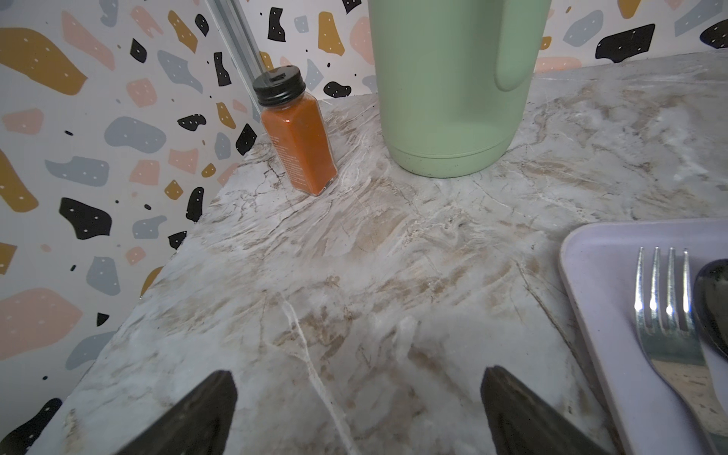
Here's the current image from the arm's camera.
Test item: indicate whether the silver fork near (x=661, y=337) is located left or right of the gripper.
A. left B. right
B. right
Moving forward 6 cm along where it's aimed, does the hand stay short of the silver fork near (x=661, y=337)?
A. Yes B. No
B. No
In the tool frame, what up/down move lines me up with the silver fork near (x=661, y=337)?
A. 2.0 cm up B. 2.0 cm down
B. 2.0 cm down
